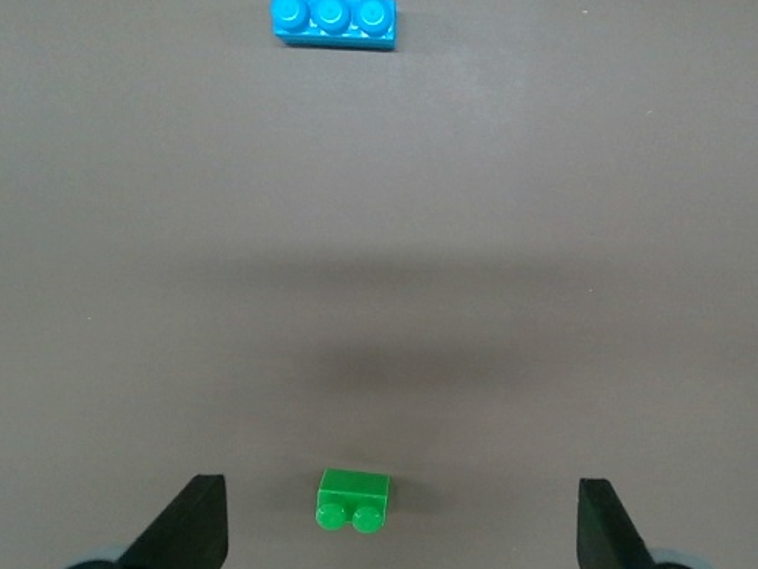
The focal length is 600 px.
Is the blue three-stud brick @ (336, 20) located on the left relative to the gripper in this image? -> yes
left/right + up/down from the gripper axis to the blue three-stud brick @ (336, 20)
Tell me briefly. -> It's 2.8 inches to the left and 8.8 inches up.
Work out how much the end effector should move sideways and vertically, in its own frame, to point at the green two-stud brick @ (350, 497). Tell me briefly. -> Shift 2.9 inches to the left and 7.2 inches down.
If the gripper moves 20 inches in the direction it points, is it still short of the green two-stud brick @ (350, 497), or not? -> no
